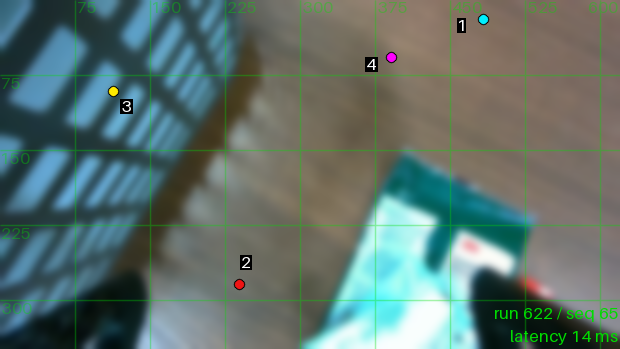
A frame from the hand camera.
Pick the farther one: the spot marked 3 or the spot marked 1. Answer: spot marked 1
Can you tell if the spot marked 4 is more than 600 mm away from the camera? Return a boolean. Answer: False
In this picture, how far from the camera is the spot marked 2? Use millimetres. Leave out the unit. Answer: 270
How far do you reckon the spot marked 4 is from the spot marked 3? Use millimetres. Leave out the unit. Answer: 246
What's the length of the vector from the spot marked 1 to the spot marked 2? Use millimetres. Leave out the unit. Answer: 341
